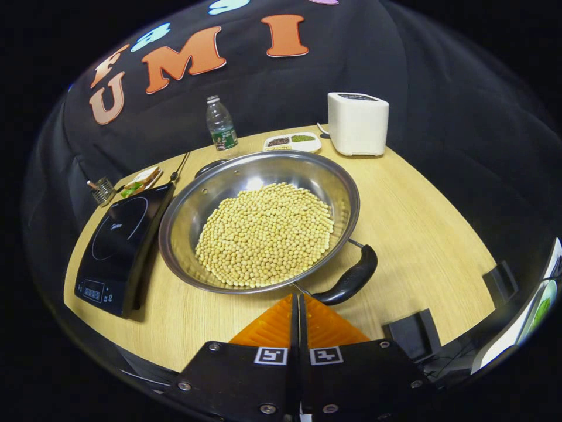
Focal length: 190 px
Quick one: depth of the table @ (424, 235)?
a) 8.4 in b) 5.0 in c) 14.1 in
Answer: a
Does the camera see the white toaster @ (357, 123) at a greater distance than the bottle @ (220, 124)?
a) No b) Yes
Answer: a
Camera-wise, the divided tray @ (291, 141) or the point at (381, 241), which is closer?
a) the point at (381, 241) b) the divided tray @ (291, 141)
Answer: a
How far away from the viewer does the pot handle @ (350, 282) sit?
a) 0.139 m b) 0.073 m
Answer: a
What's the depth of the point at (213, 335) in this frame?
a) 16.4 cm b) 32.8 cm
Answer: a
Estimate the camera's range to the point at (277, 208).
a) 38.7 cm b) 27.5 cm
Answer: b
